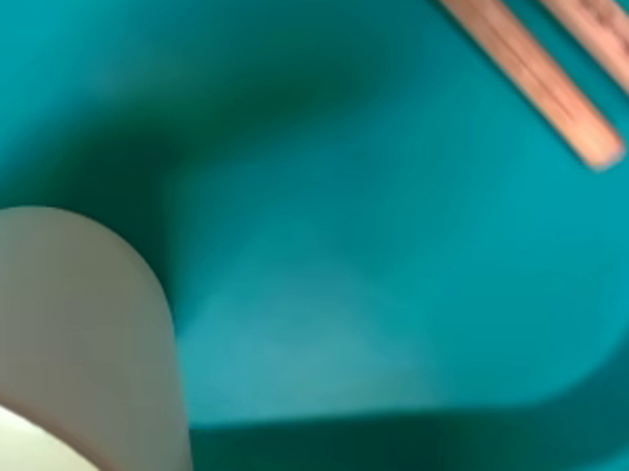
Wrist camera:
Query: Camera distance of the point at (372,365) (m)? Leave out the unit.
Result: 0.155
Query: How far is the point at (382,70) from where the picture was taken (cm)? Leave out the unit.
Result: 13.3
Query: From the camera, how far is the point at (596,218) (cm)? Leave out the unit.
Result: 14.5
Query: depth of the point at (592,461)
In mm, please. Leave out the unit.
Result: 147
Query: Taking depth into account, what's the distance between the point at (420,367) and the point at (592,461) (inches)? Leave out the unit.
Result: 1.5
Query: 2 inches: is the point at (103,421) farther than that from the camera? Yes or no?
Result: Yes
